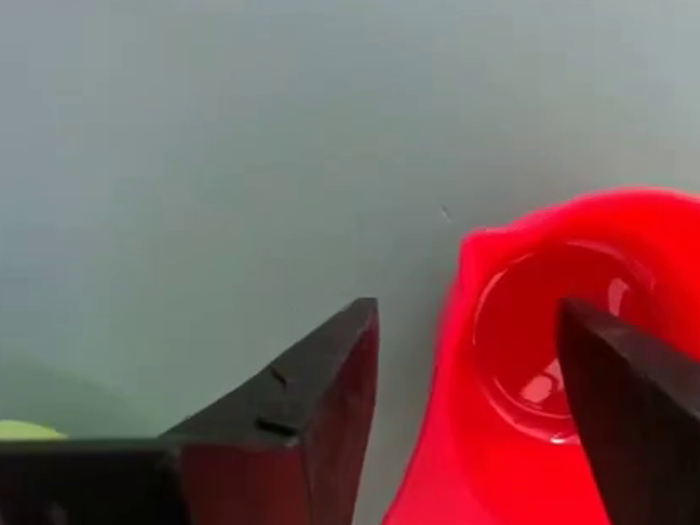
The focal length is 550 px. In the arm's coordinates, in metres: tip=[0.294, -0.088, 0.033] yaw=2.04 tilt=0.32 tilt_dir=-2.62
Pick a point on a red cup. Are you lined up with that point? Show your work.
Red cup: pixel (695, 265)
Where the gripper would land: (474, 302)
Offset right in the image ≈ 0.056 m
Offset up in the image ≈ 0.010 m
Image right, in the arm's axes = (cos(yaw), sin(yaw)) = (cos(2.04), sin(2.04)) = (-0.452, 0.892)
Image up, in the arm's axes = (-sin(yaw), cos(yaw)) = (-0.892, -0.452)
Move = offset right × image right + offset up × image up = 0.056 × (-0.452, 0.892) + 0.010 × (-0.892, -0.452) = (-0.034, 0.045) m
New position = tip + move = (0.294, -0.088) + (-0.034, 0.045) = (0.260, -0.043) m
Length of the move = √((-0.034)² + 0.045²) = 0.056 m
Lined up (within 0.02 m)? 0.056 ≥ 0.02, so no
